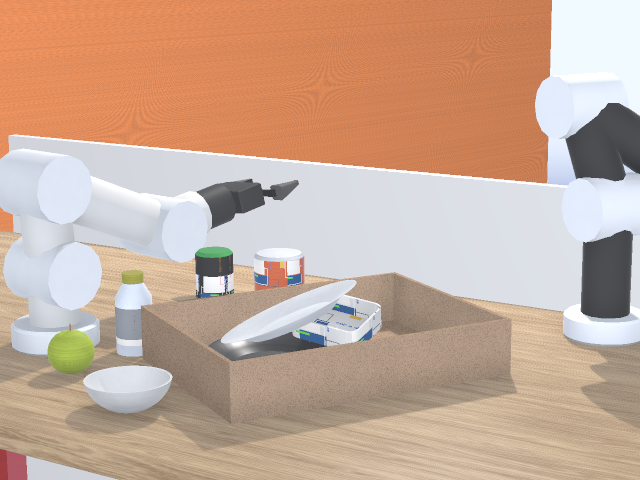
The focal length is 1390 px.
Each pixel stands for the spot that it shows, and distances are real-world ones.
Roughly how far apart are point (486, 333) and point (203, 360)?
14.56 inches

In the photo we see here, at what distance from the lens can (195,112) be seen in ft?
17.81

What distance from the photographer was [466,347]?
1785mm

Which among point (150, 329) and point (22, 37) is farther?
point (22, 37)

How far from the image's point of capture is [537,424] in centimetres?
163.8

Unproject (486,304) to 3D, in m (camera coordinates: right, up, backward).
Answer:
(0.260, -0.101, -2.175)

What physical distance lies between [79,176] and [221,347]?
30.4 centimetres

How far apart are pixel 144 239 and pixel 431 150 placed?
447.7cm

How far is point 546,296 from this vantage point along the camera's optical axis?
223.7 centimetres

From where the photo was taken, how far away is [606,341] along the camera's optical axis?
194.1 cm

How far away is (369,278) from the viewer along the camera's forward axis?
6.711 ft

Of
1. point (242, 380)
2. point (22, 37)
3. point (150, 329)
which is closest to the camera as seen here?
point (242, 380)

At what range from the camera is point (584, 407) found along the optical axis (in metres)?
1.70

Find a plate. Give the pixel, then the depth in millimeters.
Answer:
[289,314], 1881 millimeters

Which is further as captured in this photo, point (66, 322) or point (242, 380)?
point (66, 322)

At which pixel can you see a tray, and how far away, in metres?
[344,323], 1.917 metres

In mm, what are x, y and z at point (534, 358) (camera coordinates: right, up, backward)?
(292, -161, -1894)

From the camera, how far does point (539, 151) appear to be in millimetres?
7035

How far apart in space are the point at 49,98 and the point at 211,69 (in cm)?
75.4
